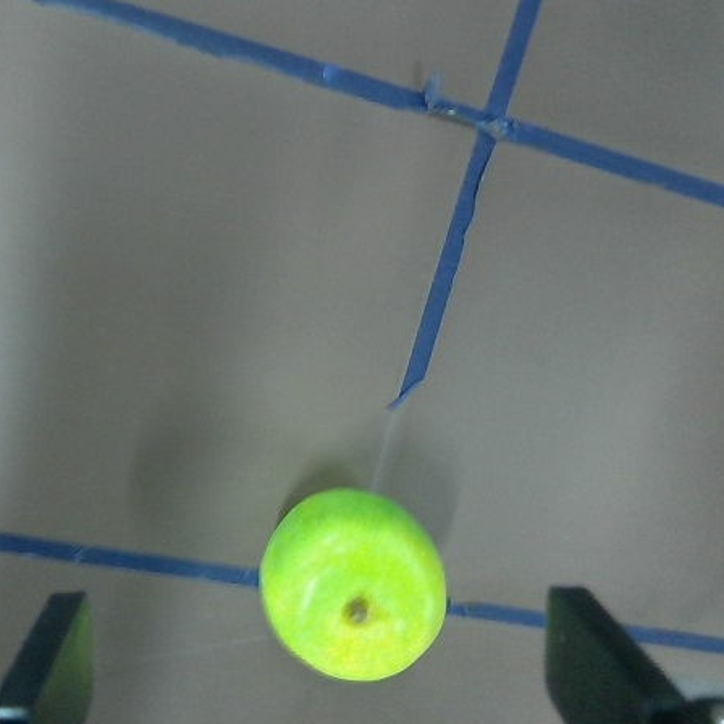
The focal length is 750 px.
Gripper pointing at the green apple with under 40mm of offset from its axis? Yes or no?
No
